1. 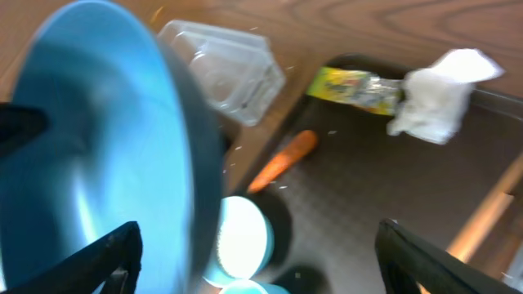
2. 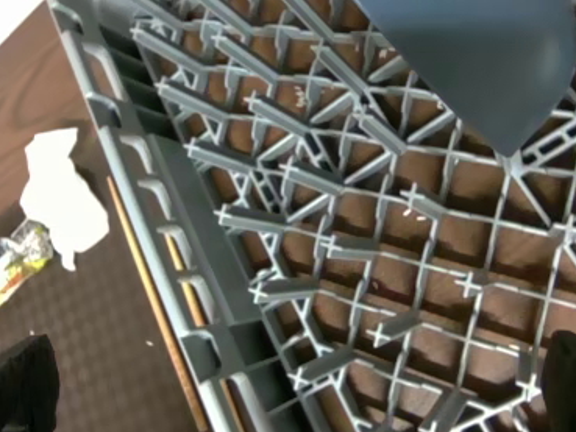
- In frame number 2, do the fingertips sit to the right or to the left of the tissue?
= right
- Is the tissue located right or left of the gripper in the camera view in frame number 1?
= right
